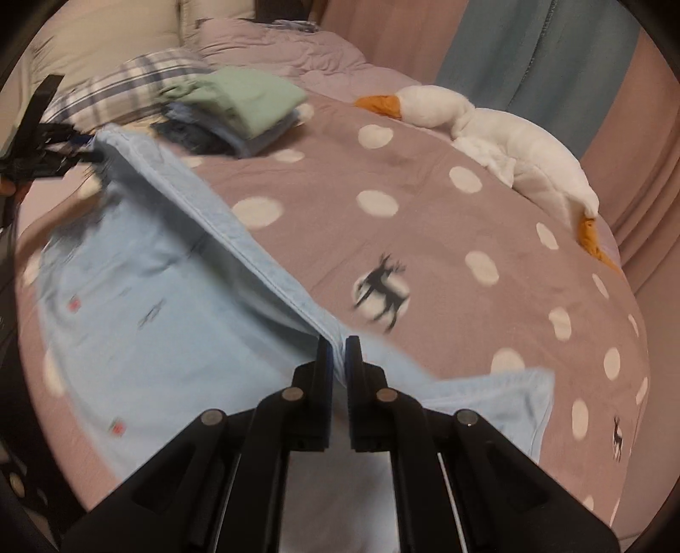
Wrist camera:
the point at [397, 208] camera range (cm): 41.6
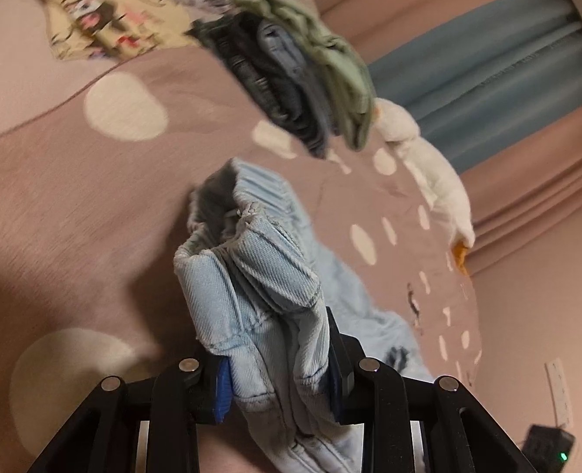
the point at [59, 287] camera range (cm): 7.9
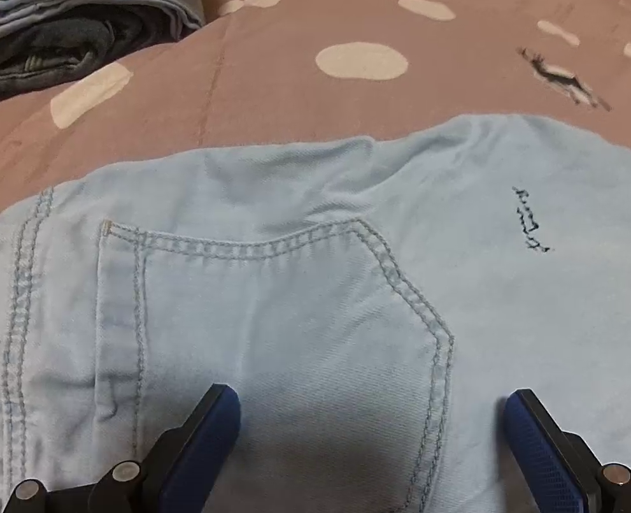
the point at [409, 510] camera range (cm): 8.5
